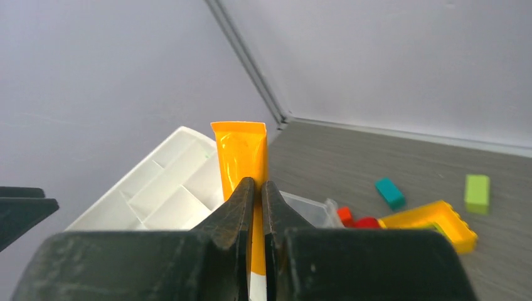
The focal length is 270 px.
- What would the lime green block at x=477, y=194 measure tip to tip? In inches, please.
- Roughly 2.2 inches.
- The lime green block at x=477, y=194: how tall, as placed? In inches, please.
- Roughly 1.1 inches.
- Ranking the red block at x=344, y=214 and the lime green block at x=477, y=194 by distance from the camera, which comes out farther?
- The red block.
